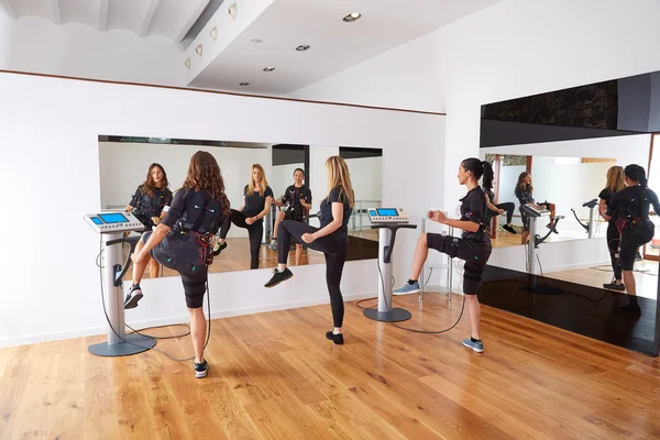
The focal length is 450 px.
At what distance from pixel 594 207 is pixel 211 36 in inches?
209

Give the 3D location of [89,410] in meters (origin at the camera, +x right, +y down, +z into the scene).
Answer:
(-1.38, 1.10, 2.60)

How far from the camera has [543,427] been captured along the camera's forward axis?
8.05 feet

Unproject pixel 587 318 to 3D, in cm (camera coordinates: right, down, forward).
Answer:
(227, 87, 398)

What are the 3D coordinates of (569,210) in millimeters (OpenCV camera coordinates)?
(2173, -85, 4105)

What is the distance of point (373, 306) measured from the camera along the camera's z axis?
4.83 m

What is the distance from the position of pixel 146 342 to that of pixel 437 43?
457 cm

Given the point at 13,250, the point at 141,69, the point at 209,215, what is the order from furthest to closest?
the point at 141,69 > the point at 13,250 > the point at 209,215

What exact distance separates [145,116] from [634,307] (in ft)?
14.3

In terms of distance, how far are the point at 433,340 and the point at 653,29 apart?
2944mm

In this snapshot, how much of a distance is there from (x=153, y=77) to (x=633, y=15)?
6931 millimetres

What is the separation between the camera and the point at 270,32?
17.7 feet

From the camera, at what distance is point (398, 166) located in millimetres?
5254

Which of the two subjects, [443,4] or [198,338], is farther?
[443,4]

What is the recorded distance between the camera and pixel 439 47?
5.45 m

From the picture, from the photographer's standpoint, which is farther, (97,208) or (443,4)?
(443,4)

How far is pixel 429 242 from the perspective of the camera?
11.9 ft

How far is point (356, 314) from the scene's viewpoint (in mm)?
4523

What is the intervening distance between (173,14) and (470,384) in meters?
6.46

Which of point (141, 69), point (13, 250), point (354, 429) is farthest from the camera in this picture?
point (141, 69)

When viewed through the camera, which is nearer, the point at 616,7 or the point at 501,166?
the point at 616,7

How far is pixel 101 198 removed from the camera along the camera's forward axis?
3.81m

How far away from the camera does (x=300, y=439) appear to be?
2318 mm
